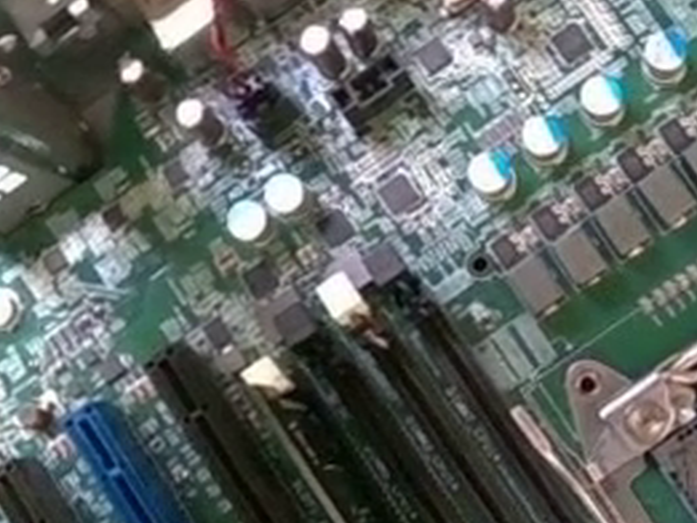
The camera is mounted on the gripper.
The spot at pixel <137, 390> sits 22.6 centimetres from the camera.
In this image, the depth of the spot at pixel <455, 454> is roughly 20.3 centimetres.
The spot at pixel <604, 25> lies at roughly 21.5 centimetres from the camera.
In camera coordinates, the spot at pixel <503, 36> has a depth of 21.9 centimetres.
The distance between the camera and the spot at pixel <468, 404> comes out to 20.3 centimetres.
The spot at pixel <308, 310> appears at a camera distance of 20.3 centimetres.
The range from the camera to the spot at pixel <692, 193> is 20.4 centimetres.
